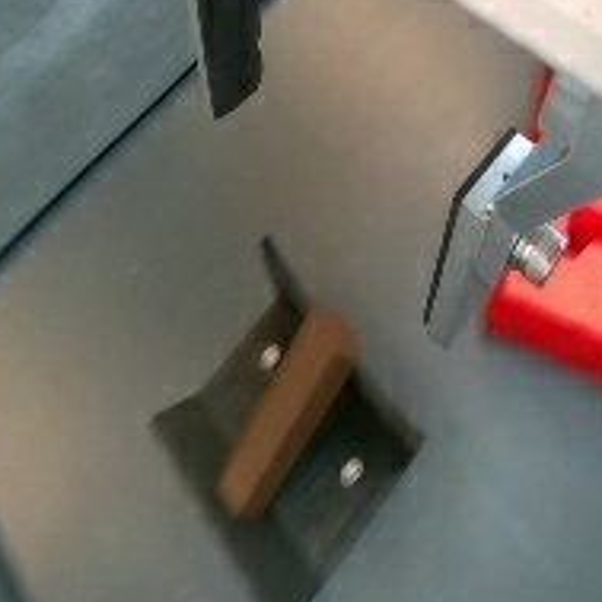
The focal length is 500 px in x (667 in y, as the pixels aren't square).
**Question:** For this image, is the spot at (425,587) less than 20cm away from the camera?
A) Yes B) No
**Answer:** B

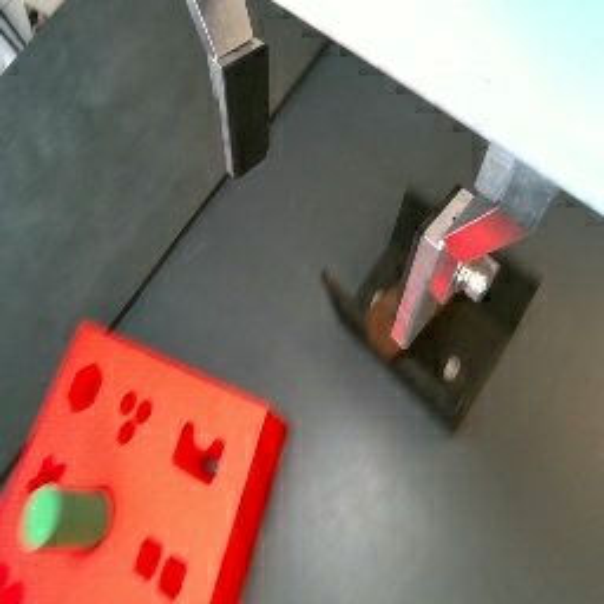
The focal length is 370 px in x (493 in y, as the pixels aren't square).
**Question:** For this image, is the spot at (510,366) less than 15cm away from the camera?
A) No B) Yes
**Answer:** A

